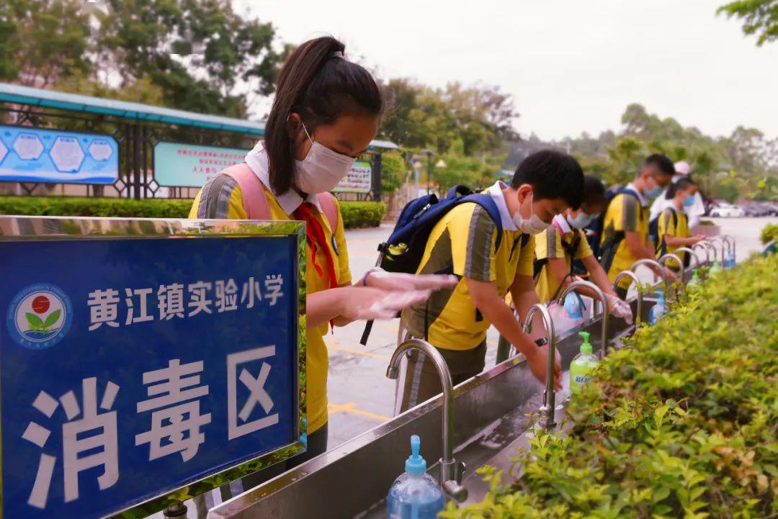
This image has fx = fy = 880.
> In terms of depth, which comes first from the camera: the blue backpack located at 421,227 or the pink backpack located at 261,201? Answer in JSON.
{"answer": "pink backpack"}
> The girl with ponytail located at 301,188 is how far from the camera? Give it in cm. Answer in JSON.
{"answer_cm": 145}
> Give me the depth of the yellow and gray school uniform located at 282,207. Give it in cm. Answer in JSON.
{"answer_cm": 142}
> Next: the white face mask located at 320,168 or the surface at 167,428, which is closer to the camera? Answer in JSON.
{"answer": "surface at 167,428"}
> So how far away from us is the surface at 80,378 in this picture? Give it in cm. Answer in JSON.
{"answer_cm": 96}
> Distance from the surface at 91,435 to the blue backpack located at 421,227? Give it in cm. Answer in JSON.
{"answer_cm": 108}
